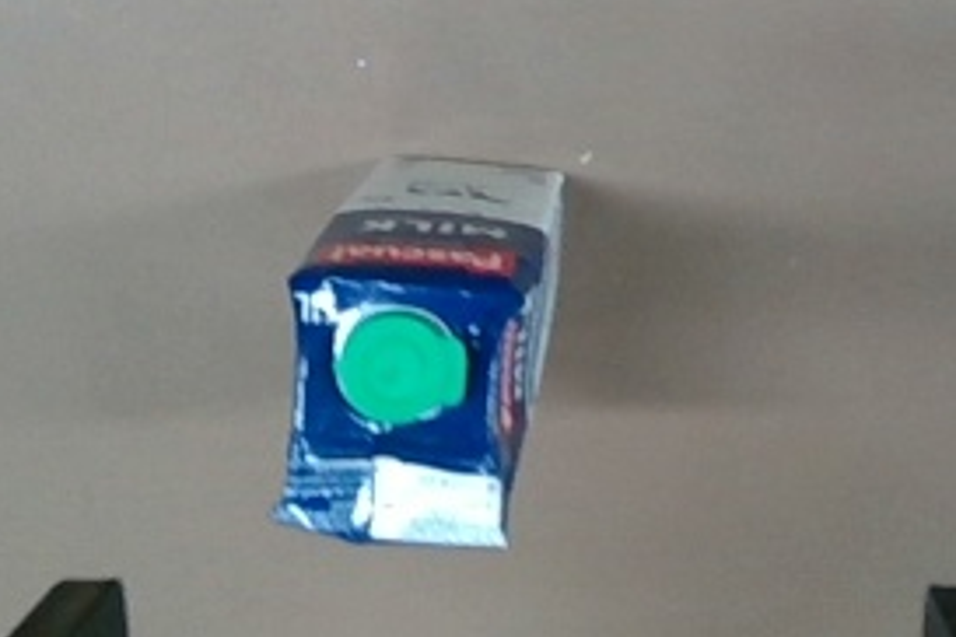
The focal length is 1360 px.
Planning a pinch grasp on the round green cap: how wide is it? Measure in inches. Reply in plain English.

The real width of the round green cap is roughly 1.4 inches.

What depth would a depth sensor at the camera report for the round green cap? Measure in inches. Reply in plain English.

The camera's distance to the round green cap comes out to 14.8 inches.

